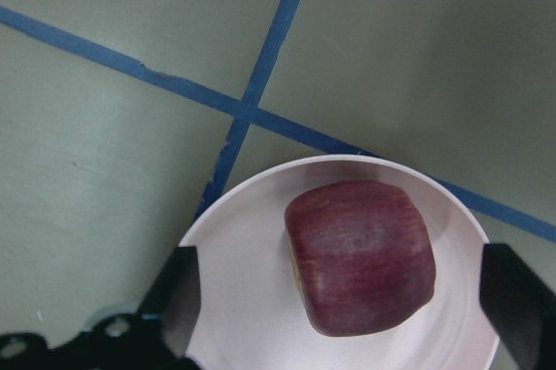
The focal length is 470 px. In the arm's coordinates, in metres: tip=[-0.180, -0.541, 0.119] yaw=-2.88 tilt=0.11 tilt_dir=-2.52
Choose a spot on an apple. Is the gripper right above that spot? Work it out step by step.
Apple: at (360, 256)
Where the gripper would land: (317, 204)
Error right in the picture ≈ 0.017 m
Error up in the picture ≈ -0.019 m
Picture right, in the arm's axes = (cos(yaw), sin(yaw)) = (cos(-2.88), sin(-2.88)) = (-0.966, -0.259)
Picture up, in the arm's axes = (-sin(yaw), cos(yaw)) = (0.259, -0.966)
Move = error right × picture right + error up × picture up = 0.017 × (-0.966, -0.259) + (-0.019) × (0.259, -0.966) = (-0.021, 0.014) m
Goal = tip + move = (-0.180, -0.541) + (-0.021, 0.014) = (-0.201, -0.527) m
Distance to move = √((-0.021)² + 0.014²) = 0.025 m
Lined up (within 0.02 m)? 0.025 ≥ 0.02, so no
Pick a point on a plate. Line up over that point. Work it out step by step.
Plate: at (235, 308)
Where the gripper would land: (317, 204)
Error right in the picture ≈ -0.045 m
Error up in the picture ≈ -0.077 m
Picture right, in the arm's axes = (cos(yaw), sin(yaw)) = (cos(-2.88), sin(-2.88)) = (-0.966, -0.259)
Picture up, in the arm's axes = (-sin(yaw), cos(yaw)) = (0.259, -0.966)
Move = error right × picture right + error up × picture up = -0.045 × (-0.966, -0.259) + (-0.077) × (0.259, -0.966) = (0.024, 0.086) m
Goal = tip + move = (-0.180, -0.541) + (0.024, 0.086) = (-0.156, -0.455) m
Distance to move = √(0.024² + 0.086²) = 0.089 m
Lined up already (within 0.02 m)? 0.089 ≥ 0.02, so no
